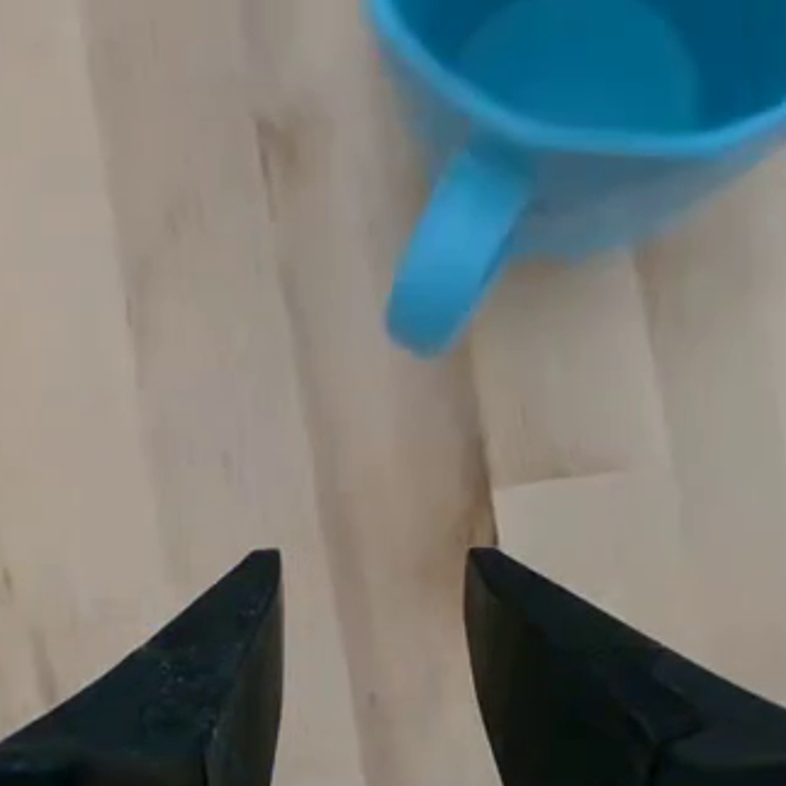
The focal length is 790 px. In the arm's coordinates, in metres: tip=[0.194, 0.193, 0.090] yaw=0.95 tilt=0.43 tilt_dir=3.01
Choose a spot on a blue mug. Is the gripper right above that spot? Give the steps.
Blue mug: pixel (597, 105)
Going straight down, the gripper lands at: (427, 515)
Offset right in the picture ≈ 0.043 m
Offset up in the picture ≈ 0.106 m
Picture right, in the arm's axes = (cos(yaw), sin(yaw)) = (cos(0.95), sin(0.95)) = (0.582, 0.813)
Picture up, in the arm's axes = (-sin(yaw), cos(yaw)) = (-0.813, 0.582)
Move = offset right × picture right + offset up × picture up = 0.043 × (0.582, 0.813) + 0.106 × (-0.813, 0.582) = (-0.061, 0.097) m
Goal = tip + move = (0.194, 0.193) + (-0.061, 0.097) = (0.133, 0.290) m
Distance to move = √((-0.061)² + 0.097²) = 0.115 m
Lined up (within 0.02 m)? 0.115 ≥ 0.02, so no
